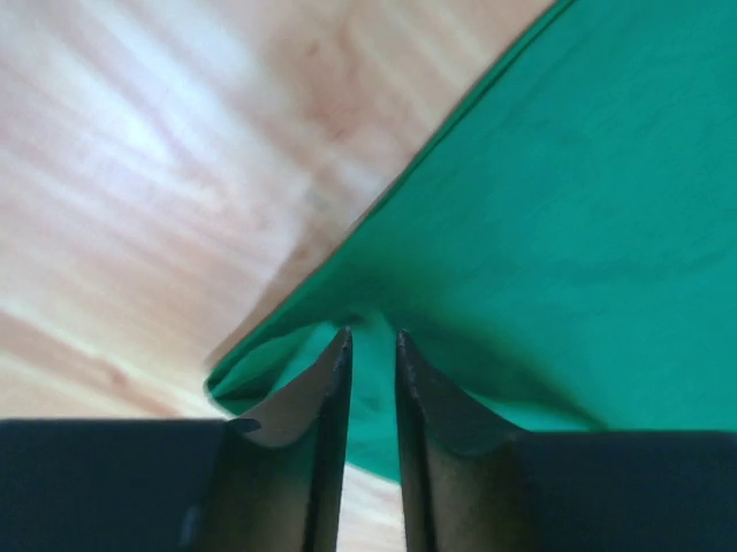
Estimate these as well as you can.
<question>Pixel (x=298, y=138) and pixel (x=210, y=414): distance, in cm? Leave out the unit.</question>
<answer>16.1</answer>
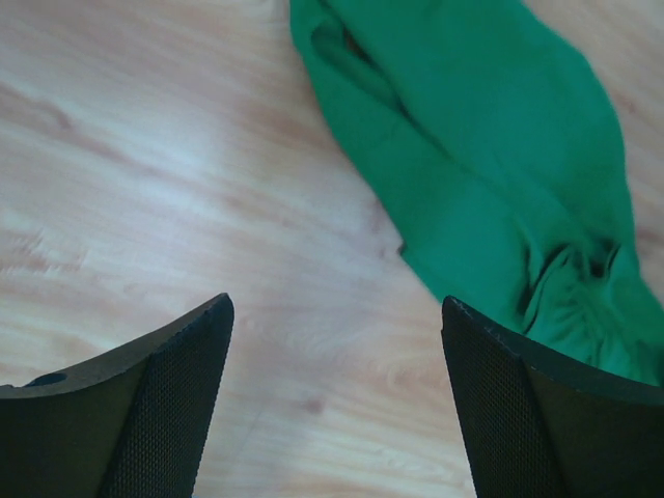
<question>Pixel (x=313, y=78) and pixel (x=647, y=343): distance, in cm? Leave out the unit.</question>
<answer>36.2</answer>
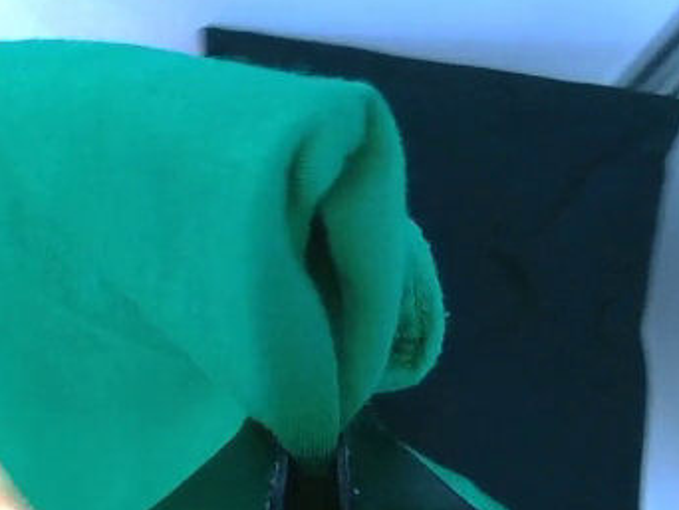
<question>Pixel (x=334, y=52) and pixel (x=503, y=401): distance, in cm? Leave out the unit.</question>
<answer>19.9</answer>
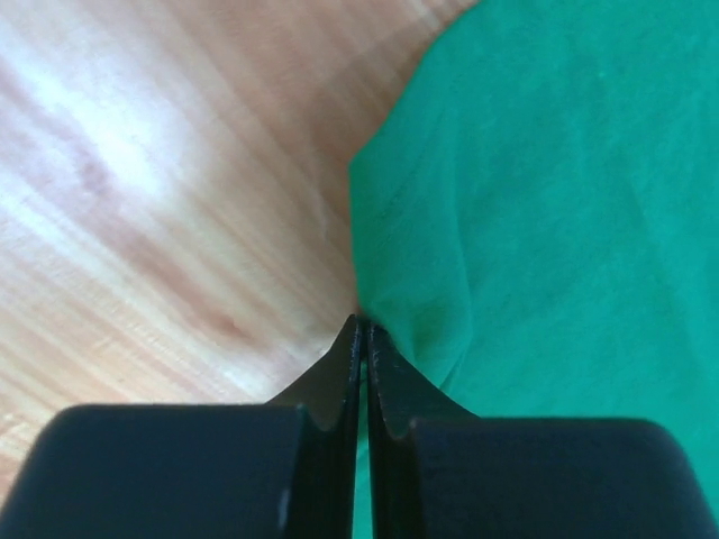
<question>Pixel (x=443, y=337) and pixel (x=530, y=90): distance, in cm? Leave out the unit.</question>
<answer>8.8</answer>
